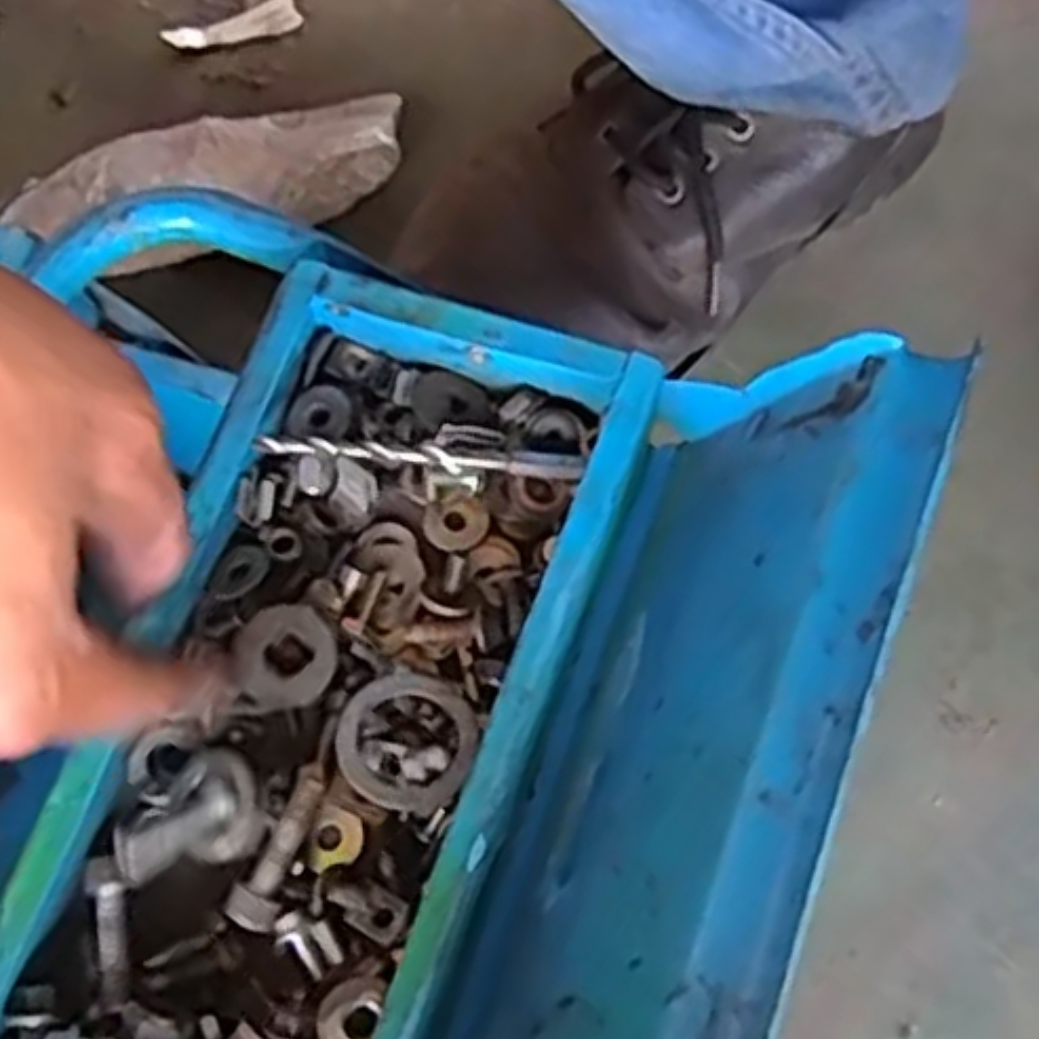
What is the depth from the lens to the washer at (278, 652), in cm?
33.4
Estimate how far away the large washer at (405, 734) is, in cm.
33.2
